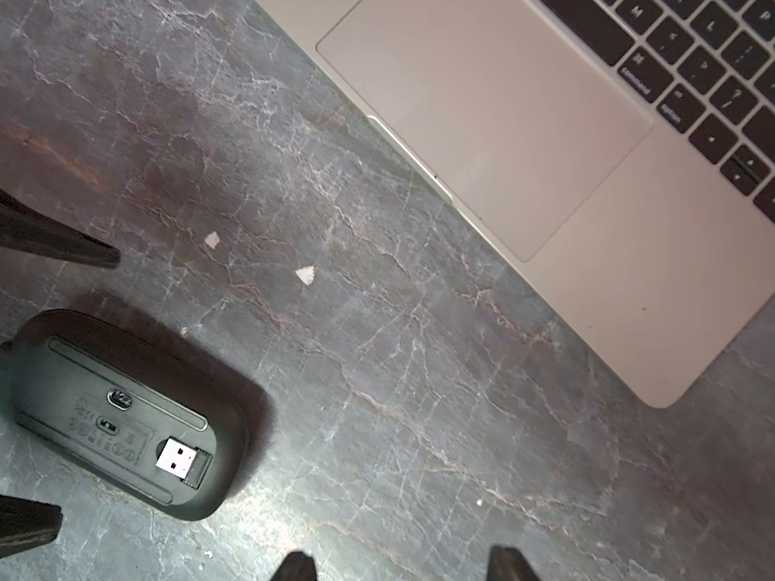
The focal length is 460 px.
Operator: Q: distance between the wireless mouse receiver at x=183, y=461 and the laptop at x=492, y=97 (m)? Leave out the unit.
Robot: 0.202
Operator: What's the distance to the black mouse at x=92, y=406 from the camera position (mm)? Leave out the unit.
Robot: 190
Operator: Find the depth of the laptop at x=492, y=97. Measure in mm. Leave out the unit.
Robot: 211
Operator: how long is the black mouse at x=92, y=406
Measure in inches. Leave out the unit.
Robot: 4.4
